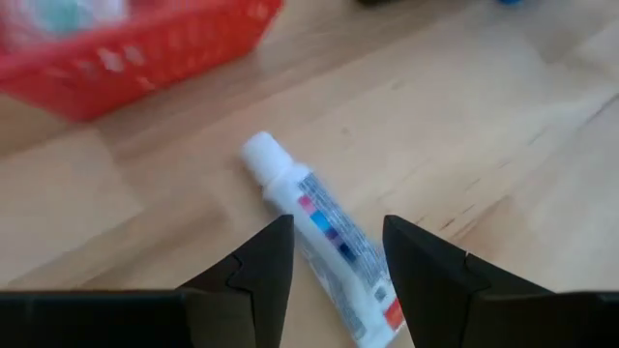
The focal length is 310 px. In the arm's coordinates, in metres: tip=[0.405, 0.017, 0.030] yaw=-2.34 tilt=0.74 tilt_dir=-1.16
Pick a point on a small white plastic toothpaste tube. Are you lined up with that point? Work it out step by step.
Small white plastic toothpaste tube: pixel (323, 248)
Where the gripper would land if it went straight down: (326, 236)
Gap right in the picture ≈ -0.001 m
Gap up in the picture ≈ -0.005 m
Picture right, in the arm's axes = (cos(yaw), sin(yaw)) = (cos(-2.34), sin(-2.34)) = (-0.696, -0.718)
Picture up, in the arm's axes = (-sin(yaw), cos(yaw)) = (0.718, -0.696)
Move = gap right * picture right + gap up * picture up = -0.001 * (-0.696, -0.718) + (-0.005) * (0.718, -0.696) = (-0.003, 0.004) m
Target = tip + move = (0.405, 0.017) + (-0.003, 0.004) = (0.402, 0.021) m
Length of the move = sqrt((-0.003)^2 + 0.004^2) = 0.005 m
Lined up (within 0.02 m)? 0.005 < 0.02, so yes
